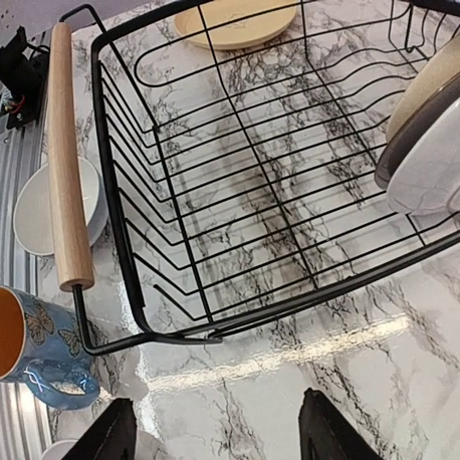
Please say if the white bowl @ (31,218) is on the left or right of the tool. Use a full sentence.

In this image, the white bowl @ (31,218) sits on the gripper's left.

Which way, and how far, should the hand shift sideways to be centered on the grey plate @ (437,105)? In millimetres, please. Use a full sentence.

The TCP must translate sideways to align with the grey plate @ (437,105), by 137 millimetres right.

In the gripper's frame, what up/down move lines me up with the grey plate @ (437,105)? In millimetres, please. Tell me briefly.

You'd move 85 millimetres up.

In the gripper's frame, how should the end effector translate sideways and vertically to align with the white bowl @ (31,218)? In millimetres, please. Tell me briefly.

Move 209 millimetres left and 55 millimetres down.

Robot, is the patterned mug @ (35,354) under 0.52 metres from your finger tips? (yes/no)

yes

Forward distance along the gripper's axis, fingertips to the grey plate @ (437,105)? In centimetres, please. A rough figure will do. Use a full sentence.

In the pointing direction, the distance still to close between the jaws and the grey plate @ (437,105) is 13 centimetres.

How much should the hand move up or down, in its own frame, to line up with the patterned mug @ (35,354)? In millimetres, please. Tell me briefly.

The gripper should go 106 millimetres down.

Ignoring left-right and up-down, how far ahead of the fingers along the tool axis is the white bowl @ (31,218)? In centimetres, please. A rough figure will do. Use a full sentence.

The forward offset of the white bowl @ (31,218) from the gripper's fingertips along the gripper's axis is 28 centimetres.

